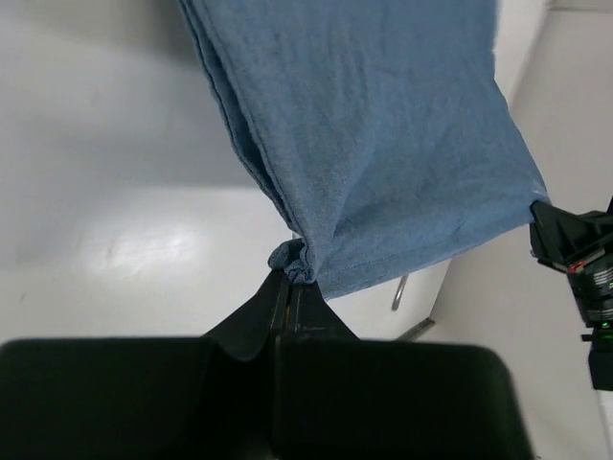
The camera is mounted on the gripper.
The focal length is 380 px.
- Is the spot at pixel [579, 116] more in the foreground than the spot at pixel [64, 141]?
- no
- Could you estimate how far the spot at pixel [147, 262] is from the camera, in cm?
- It's 26.6 cm away.
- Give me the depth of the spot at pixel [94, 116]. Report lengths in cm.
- About 20.6 cm.
